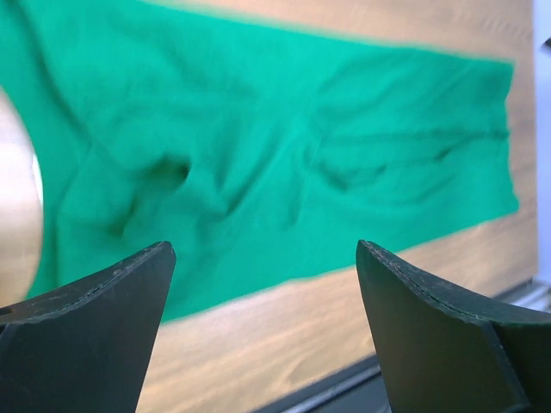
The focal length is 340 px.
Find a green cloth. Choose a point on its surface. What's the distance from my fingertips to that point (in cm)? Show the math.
Where the fingertips would meet: pixel (264, 248), depth ~ 14.9 cm
Green cloth: pixel (261, 148), depth ~ 29.2 cm
Ahead = object depth - fingertip depth = 29.2 - 14.9 = 14.3 cm
Right of the fingertips ~ -0.9 cm
Down from the fingertips ~ -7.1 cm
Distance = sqrt(ahead**2 + right**2 + down**2) = sqrt(14.3**2 + (-0.9)**2 + (-7.1)**2) = 16.0 cm
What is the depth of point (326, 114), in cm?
33.0
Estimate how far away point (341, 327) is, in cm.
35.3
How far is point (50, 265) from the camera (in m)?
0.218
